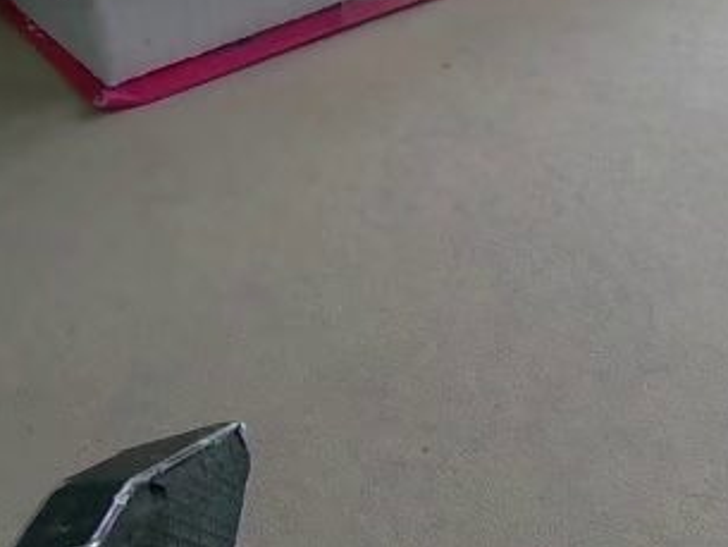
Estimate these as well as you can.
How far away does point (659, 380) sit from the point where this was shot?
It's 144 millimetres away.
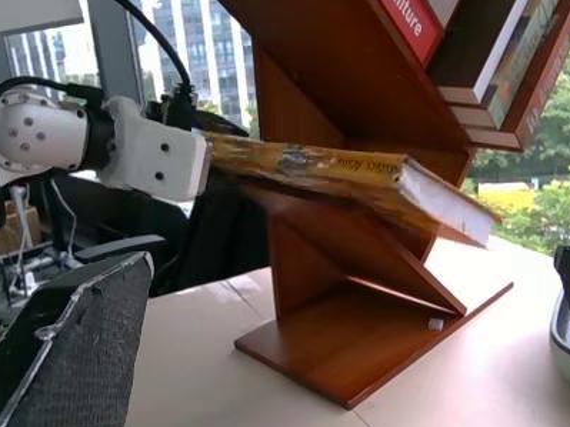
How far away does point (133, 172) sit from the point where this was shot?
It's 357 millimetres away.
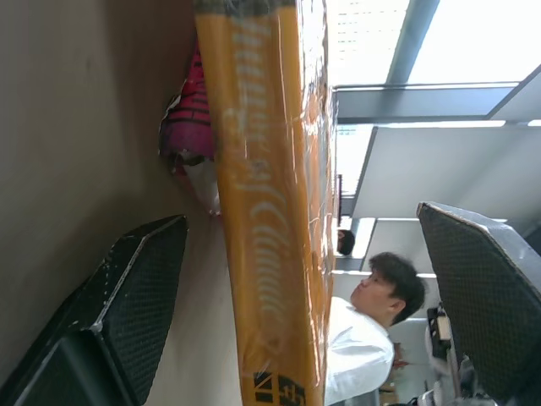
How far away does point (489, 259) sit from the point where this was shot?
It's 67 millimetres away.
